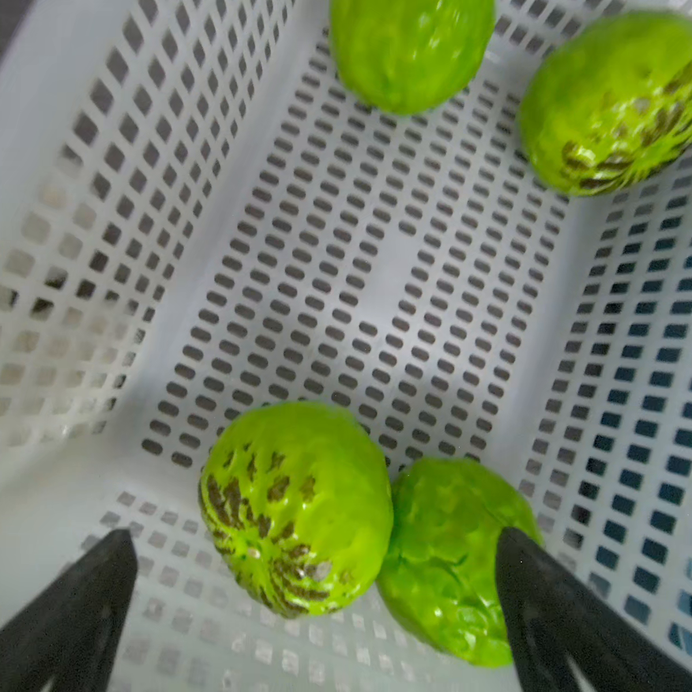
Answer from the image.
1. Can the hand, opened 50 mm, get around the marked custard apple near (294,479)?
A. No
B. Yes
A
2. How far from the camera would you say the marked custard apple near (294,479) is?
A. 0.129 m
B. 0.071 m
A
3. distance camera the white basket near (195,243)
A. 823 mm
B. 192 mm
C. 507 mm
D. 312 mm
B
